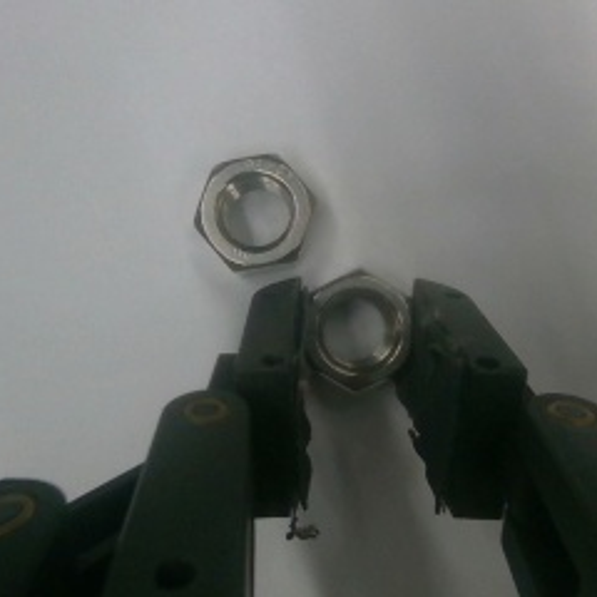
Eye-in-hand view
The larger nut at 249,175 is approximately 23 millimeters in width.
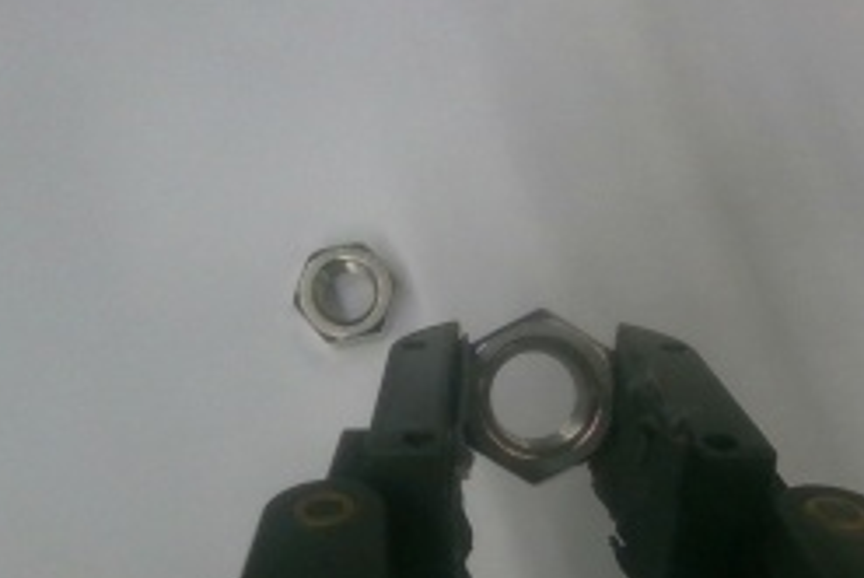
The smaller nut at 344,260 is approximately 22 millimeters in width.
